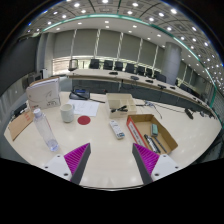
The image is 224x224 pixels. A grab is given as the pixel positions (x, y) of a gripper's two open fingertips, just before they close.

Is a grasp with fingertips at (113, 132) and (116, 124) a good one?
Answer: No

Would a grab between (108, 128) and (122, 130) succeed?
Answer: Yes

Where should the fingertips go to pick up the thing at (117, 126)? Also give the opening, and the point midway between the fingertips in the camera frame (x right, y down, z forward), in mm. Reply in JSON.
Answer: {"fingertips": [[110, 134], [123, 131]], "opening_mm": 87, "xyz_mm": [30, 128, 520]}

